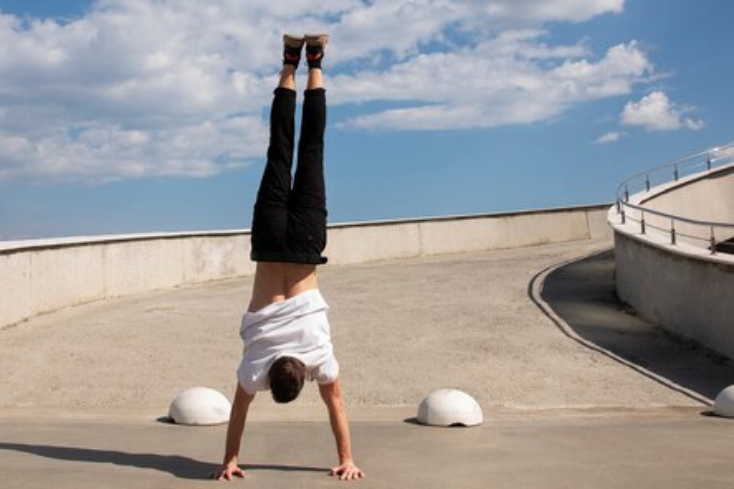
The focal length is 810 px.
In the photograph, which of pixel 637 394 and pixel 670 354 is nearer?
pixel 637 394

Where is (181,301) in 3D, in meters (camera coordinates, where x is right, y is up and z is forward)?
(-3.79, -1.16, 16.34)

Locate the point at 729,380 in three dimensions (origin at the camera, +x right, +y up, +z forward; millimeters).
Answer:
(4290, -1609, 9885)

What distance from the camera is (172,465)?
5.78 m

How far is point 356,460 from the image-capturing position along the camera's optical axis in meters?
6.01

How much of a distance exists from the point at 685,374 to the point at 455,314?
454 centimetres

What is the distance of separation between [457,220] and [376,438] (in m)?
22.0

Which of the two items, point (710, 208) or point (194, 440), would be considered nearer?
point (194, 440)

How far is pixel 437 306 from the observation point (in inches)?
589

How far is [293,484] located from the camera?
17.2 ft

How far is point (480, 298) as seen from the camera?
15804mm

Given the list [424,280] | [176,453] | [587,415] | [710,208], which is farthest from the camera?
[710,208]

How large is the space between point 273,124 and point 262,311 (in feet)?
4.17

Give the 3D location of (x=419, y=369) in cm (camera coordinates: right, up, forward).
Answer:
(65, -157, 1033)

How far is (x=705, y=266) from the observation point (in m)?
11.5

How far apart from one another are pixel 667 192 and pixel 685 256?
43.9 feet

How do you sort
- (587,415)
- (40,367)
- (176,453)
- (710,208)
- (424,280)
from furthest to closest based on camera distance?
(710,208) → (424,280) → (40,367) → (587,415) → (176,453)

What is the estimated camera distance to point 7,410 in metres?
8.09

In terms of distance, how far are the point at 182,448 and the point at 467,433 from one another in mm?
2379

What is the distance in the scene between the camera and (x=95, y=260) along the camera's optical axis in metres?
16.5

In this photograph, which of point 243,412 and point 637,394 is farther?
point 637,394

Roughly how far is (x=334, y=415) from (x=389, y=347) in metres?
6.34

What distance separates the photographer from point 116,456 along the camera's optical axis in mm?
5999
